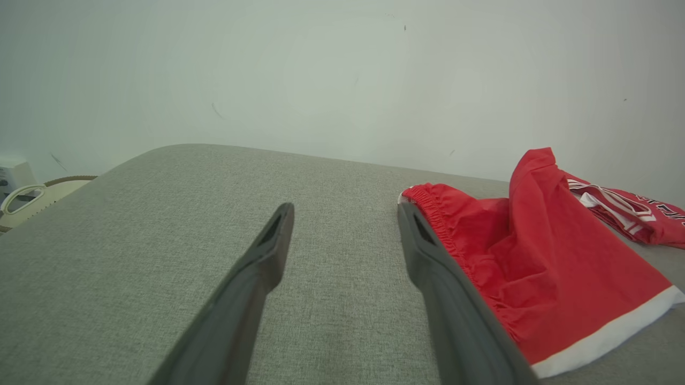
The range offset of the point at (x=183, y=194) beyond the point at (x=355, y=364) is 13.1 centimetres.
The camera's distance to the point at (x=85, y=213) is greater than its distance to the point at (x=561, y=357) by 8.8 centimetres.
Between the point at (x=411, y=345) and the point at (x=162, y=87), the one lying at greater depth is the point at (x=162, y=87).
